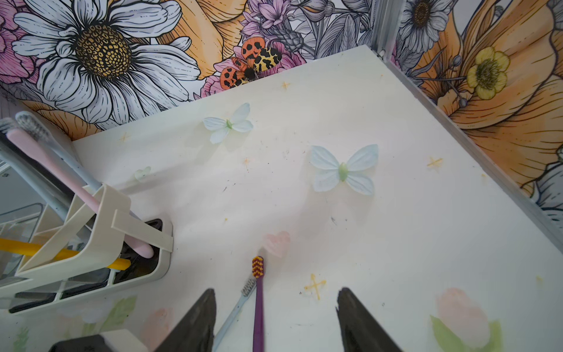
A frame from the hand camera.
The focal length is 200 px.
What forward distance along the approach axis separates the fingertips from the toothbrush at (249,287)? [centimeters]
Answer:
10.3 cm
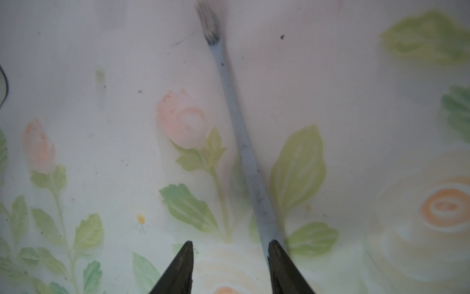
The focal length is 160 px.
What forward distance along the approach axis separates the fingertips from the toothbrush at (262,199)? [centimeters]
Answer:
2.7 cm
